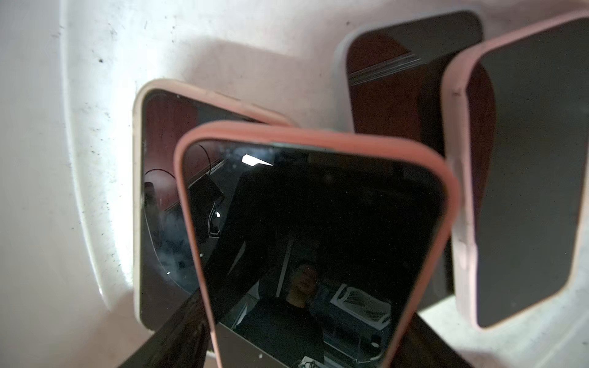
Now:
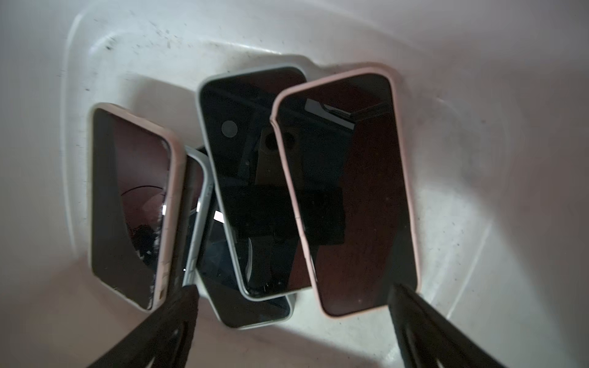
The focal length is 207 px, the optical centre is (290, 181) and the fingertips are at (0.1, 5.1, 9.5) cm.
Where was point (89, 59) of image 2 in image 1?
[101, 8]
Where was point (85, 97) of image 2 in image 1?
[99, 73]
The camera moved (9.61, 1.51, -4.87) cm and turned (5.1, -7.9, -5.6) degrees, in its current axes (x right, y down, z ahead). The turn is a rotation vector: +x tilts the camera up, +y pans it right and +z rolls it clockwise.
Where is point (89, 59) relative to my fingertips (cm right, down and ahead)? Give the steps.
Same point in image 1: (101, 8)
Lens distortion: small
Without the rotation = (101, 8) rotated by (-5.1, 7.9, 5.6) degrees = (171, 38)
Parallax in x = 171 − 89 = 82 px
Pixels from centre = 171 − 290 = -119 px
Depth = (focal length × move right − pixels from centre × move ahead) / parallax = (207 × 9.61 − (-119) × (-4.87)) / 82 = (1989.27 − 579.53) / 82 = 1409.74 / 82 = 17.2 cm
Right of the camera ≈ -16.9 cm
Down from the camera ≈ -9.5 cm
Offset = (right, down, depth) − fingertips = (-16.9, -9.5, 17.2) − (0.1, 5.1, 9.5) = (-17.0, -14.6, 7.7) cm
Between the fingers? no
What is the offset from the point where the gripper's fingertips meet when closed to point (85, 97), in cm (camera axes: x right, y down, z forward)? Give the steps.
Same point in image 1: (99, 73)
Lens distortion: small
Without the rotation = (99, 73) rotated by (-5.1, 7.9, 5.6) degrees = (161, 91)
Parallax in x = 161 − 85 = 76 px
Pixels from centre = 161 − 290 = -129 px
Depth = (focal length × move right − pixels from centre × move ahead) / parallax = (207 × 9.61 − (-129) × (-4.87)) / 76 = (1989.27 − 628.23) / 76 = 1361.04 / 76 = 17.9 cm
Right of the camera ≈ -17.9 cm
Down from the camera ≈ -6.9 cm
Offset = (right, down, depth) − fingertips = (-17.9, -6.9, 17.9) − (0.1, 5.1, 9.5) = (-18.0, -12.0, 8.4) cm
Between the fingers? no
